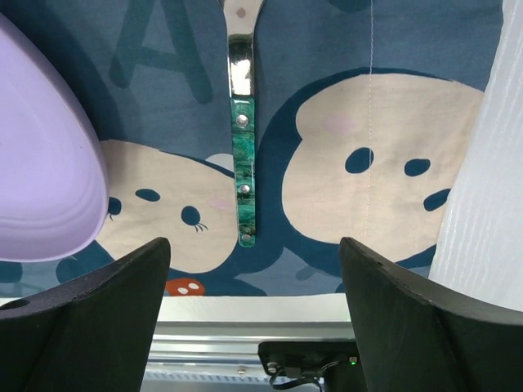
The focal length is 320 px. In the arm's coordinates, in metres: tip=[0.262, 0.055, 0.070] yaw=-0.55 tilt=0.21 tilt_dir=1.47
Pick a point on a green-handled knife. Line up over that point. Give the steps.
Green-handled knife: at (243, 147)
Going straight down, the gripper lands at: (263, 175)
Gap right in the image ~ -0.011 m
Gap up in the image ~ 0.023 m
Image right, in the arm's axes = (cos(yaw), sin(yaw)) = (cos(-0.55), sin(-0.55)) = (0.853, -0.523)
Image up, in the arm's axes = (-sin(yaw), cos(yaw)) = (0.523, 0.853)
Move = gap right * image right + gap up * image up = -0.011 * (0.853, -0.523) + 0.023 * (0.523, 0.853) = (0.003, 0.025) m
Goal = tip + move = (0.262, 0.055) + (0.003, 0.025) = (0.265, 0.080) m
Length of the move = sqrt(0.003**2 + 0.025**2) = 0.025 m
Lined up before moving (within 0.02 m)? 0.025 >= 0.02, so no
